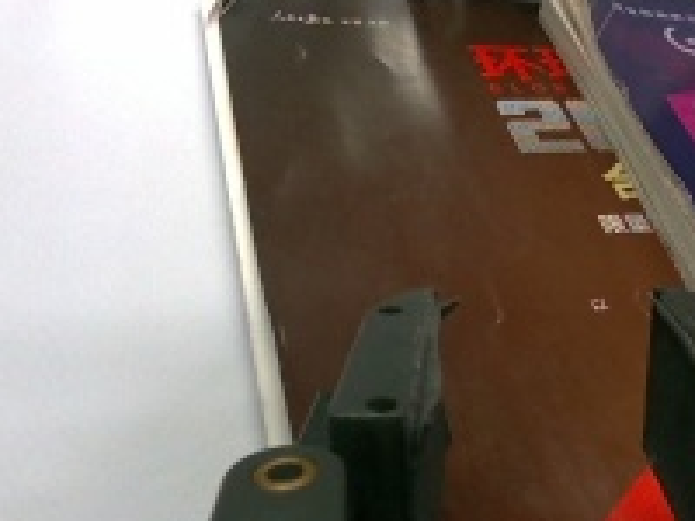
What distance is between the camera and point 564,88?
20.5 cm

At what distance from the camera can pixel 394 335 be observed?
0.293 ft

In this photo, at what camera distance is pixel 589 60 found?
200mm

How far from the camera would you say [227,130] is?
182mm

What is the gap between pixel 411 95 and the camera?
0.196m

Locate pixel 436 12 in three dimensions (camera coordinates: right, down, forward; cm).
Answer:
(2.7, -7.4, 22.8)

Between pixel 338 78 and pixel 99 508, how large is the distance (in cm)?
12.0

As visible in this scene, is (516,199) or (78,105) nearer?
(516,199)

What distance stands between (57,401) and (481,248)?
8.4 centimetres

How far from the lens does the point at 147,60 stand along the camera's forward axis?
20.7 cm

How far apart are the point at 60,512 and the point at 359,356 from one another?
64mm

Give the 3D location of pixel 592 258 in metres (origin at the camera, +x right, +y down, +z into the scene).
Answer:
(0.054, -0.001, 0.159)

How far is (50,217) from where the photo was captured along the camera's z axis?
0.542 feet

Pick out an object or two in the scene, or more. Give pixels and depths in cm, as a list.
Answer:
- brown book [446, 258]: 15.6 cm

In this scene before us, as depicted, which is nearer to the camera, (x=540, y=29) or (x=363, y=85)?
(x=363, y=85)

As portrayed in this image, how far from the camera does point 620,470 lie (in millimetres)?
123

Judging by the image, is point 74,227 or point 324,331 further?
point 74,227

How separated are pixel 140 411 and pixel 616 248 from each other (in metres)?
0.102
